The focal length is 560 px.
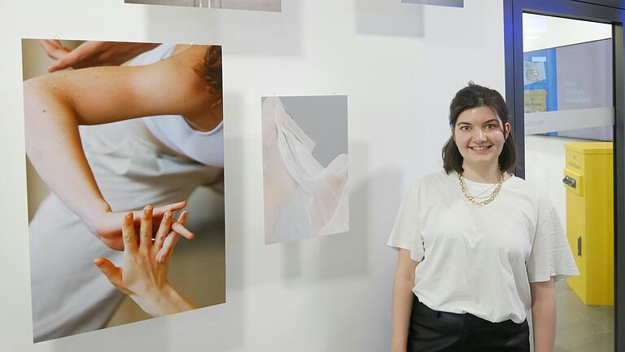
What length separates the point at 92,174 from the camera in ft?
4.75

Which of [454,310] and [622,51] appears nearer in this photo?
[454,310]

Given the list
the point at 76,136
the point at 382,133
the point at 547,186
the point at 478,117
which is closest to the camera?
the point at 76,136

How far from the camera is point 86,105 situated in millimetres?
1438

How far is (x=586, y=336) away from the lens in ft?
9.43

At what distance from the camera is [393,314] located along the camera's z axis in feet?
6.31

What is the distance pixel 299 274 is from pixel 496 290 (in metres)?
0.65

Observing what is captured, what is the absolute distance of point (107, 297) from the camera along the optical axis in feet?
4.97

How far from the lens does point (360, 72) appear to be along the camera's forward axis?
204 centimetres

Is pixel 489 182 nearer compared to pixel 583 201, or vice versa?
pixel 489 182

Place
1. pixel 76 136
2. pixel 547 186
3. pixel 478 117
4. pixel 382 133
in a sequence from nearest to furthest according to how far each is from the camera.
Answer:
pixel 76 136 < pixel 478 117 < pixel 382 133 < pixel 547 186

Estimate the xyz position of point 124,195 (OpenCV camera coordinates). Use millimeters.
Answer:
(-502, 53, 1503)

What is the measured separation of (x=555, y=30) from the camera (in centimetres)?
268

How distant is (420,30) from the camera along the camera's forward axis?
2.19 meters

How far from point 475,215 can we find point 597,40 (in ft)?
5.32

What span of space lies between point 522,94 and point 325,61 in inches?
42.2

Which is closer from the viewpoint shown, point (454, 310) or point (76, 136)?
point (76, 136)

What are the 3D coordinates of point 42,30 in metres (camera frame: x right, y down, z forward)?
(-0.71, -0.38, 1.49)

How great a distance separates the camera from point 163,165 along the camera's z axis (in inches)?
62.0

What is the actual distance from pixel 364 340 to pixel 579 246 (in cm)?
142

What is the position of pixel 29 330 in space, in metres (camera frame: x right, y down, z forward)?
(-0.76, 0.41, 1.51)

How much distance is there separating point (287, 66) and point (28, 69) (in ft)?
2.63

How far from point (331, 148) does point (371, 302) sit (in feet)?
2.15
